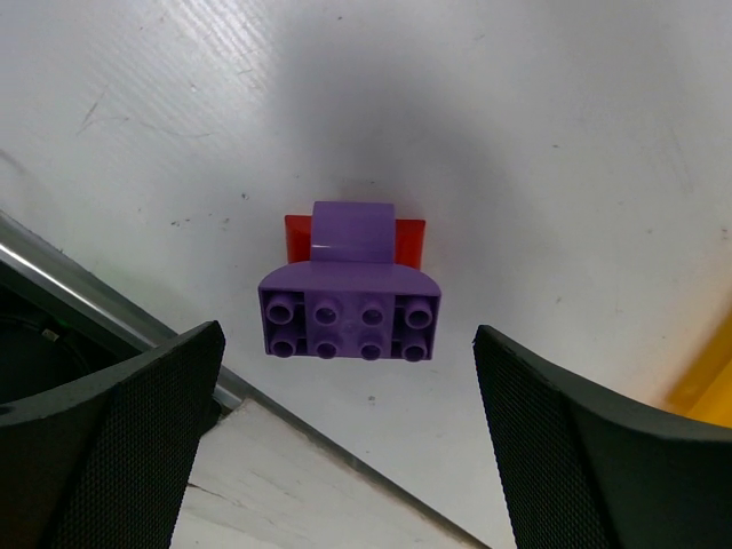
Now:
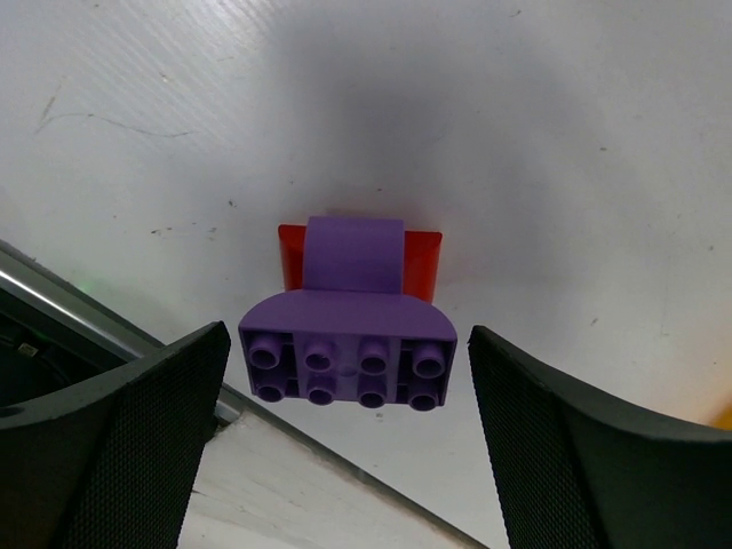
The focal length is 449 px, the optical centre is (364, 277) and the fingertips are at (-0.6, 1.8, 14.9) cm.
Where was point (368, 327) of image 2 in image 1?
[367, 286]
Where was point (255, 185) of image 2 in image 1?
[265, 179]
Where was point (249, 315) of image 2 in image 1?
[267, 278]
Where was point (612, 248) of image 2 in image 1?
[567, 232]
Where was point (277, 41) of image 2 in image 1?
[288, 58]
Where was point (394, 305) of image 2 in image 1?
[388, 271]
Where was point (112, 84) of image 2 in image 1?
[148, 92]
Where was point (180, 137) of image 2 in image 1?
[202, 138]
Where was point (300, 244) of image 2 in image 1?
[306, 227]
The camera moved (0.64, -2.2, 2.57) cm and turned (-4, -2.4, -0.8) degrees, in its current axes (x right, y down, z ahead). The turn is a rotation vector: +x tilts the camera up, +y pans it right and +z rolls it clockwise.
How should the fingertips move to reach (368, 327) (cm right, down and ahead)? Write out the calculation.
Match in image 1: (367, 286)
Lens distortion: small
With the camera's turn undone = (367, 286) rotated by (4, 2.4, 0.8) degrees = (386, 255)
Shift in y = 255 - 327 = -72 px
Pixels from centre = 255 - 277 = -22 px
Depth = (focal length · move down - pixels from centre · move ahead) / shift = (449 · (-2.2) - (-22) · 2.57) / (-72) = (-987.8 - (-56.54)) / (-72) = -931.26 / (-72) = 12.9 cm
Right of the camera = (x - centre x) · depth / focal length = (368 - 364) · 12.9 / 449 = 0.1 cm
Down from the camera = (y - centre y) · depth / focal length = (327 - 277) · 12.9 / 449 = 1.4 cm
From the fingertips = (right, down, depth) - fingertips = (0.1, 1.4, 12.9) - (-0.6, 1.8, 14.9) = (0.7, -0.4, -2.0) cm
Between the fingers? maybe
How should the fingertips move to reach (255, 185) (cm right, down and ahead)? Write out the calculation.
Match in image 1: (265, 179)
Lens distortion: small
With the camera's turn undone = (265, 179) rotated by (4, 2.4, 0.8) degrees = (285, 145)
Shift in y = 145 - 185 = -40 px
Pixels from centre = 145 - 277 = -132 px
Depth = (focal length · move down - pixels from centre · move ahead) / shift = (449 · (-2.2) - (-132) · 2.57) / (-40) = (-987.8 - (-339.24)) / (-40) = -648.56 / (-40) = 16.2 cm
Right of the camera = (x - centre x) · depth / focal length = (255 - 364) · 16.2 / 449 = -3.9 cm
Down from the camera = (y - centre y) · depth / focal length = (185 - 277) · 16.2 / 449 = -3.3 cm
From the fingertips = (right, down, depth) - fingertips = (-3.9, -3.3, 16.2) - (-0.6, 1.8, 14.9) = (-3.3, -5.1, 1.3) cm
Between the fingers? no
